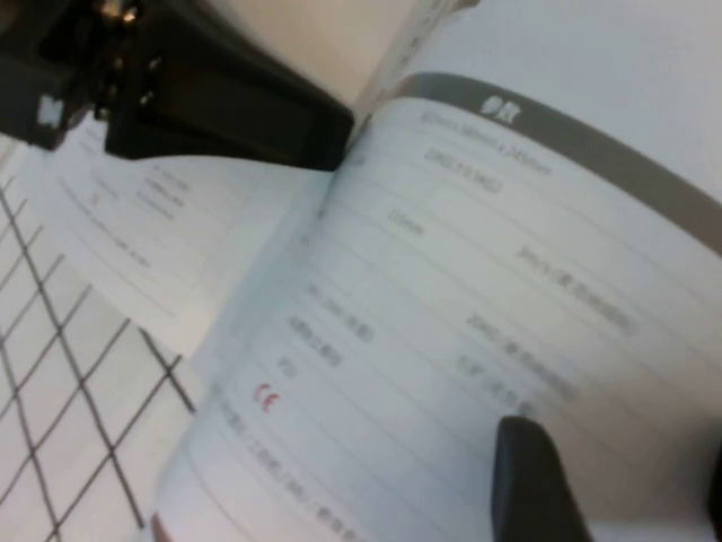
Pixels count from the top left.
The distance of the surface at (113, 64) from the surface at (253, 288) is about 8.6 cm.
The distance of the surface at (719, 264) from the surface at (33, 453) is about 31.3 cm.
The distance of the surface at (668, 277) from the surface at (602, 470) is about 4.4 cm.
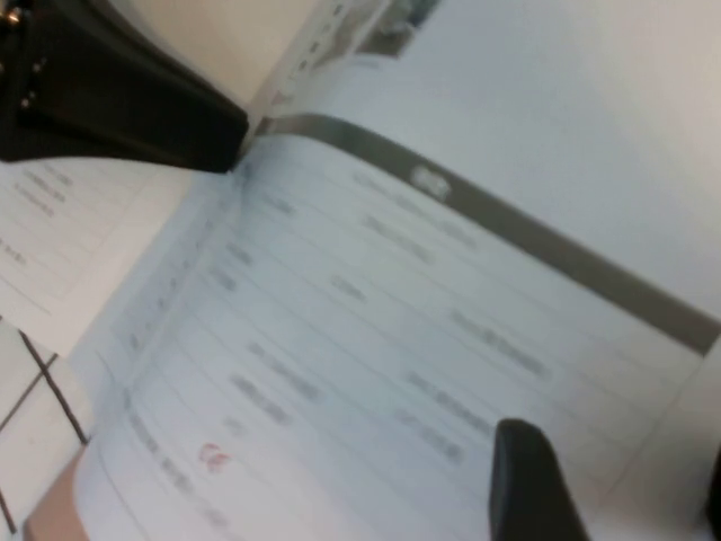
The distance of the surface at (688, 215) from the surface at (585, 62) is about 5.2 cm.
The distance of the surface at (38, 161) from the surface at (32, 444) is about 10.7 cm.
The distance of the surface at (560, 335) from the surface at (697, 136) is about 6.2 cm.
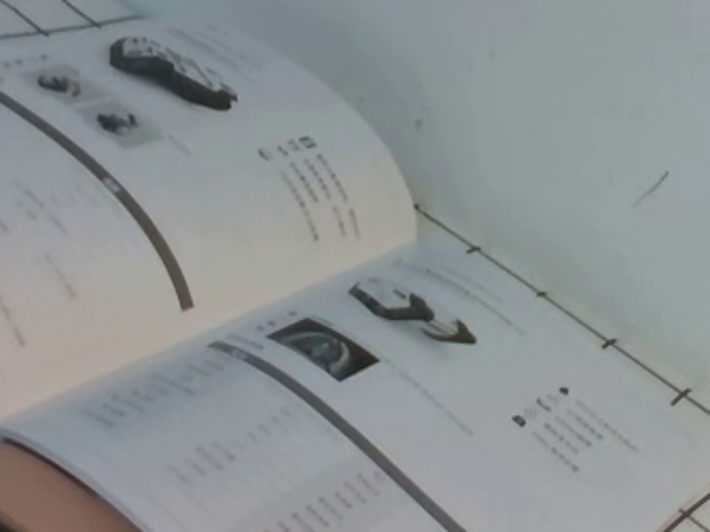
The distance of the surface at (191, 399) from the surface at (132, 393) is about 2.4 cm.
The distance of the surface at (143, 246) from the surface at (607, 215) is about 24.3 cm.
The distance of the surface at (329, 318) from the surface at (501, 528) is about 13.9 cm.
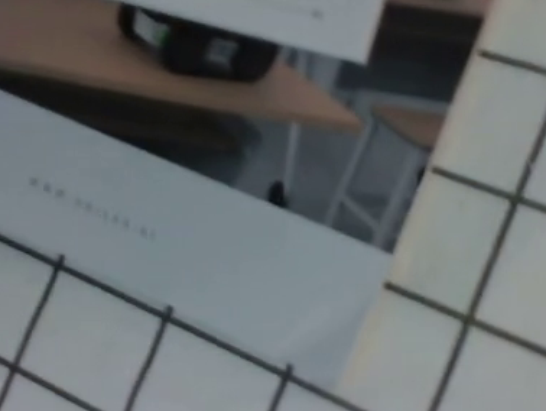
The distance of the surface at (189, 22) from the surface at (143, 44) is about 1.9 cm.
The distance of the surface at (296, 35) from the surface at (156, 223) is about 8.1 cm.
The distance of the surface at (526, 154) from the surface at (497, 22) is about 4.6 cm.
